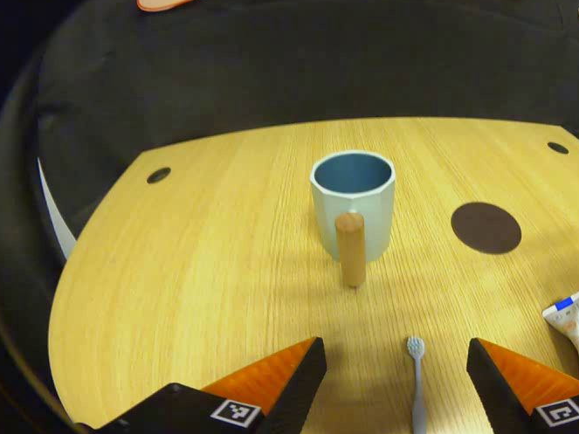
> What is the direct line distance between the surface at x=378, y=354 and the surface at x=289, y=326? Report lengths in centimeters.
8.1 cm
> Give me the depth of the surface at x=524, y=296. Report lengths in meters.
0.183 m
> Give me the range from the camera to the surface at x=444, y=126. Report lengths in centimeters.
45.3 cm
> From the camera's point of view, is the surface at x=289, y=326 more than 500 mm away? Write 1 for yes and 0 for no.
0
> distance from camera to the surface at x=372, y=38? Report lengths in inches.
15.0 in
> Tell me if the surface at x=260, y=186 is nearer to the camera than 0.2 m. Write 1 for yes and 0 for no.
0
